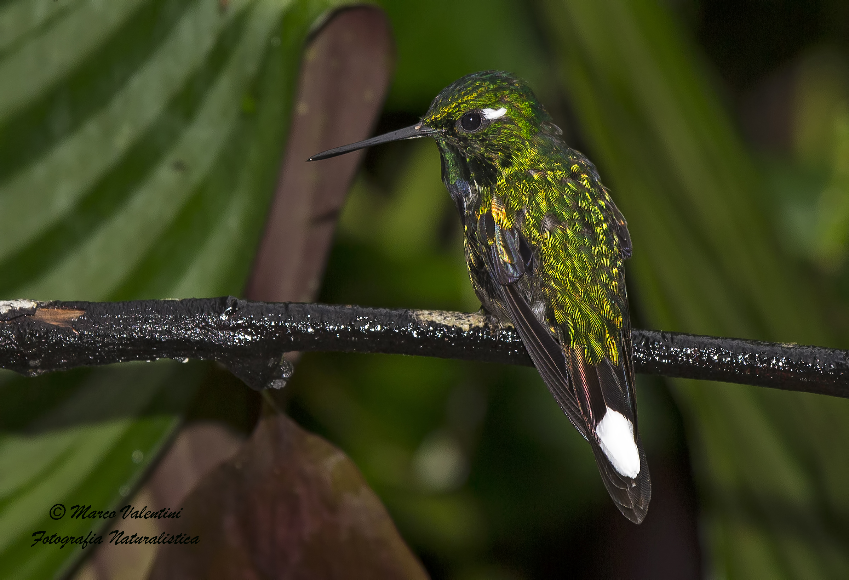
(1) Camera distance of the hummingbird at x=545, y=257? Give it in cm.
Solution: 19 centimeters.
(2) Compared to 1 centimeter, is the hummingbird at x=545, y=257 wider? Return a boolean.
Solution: True
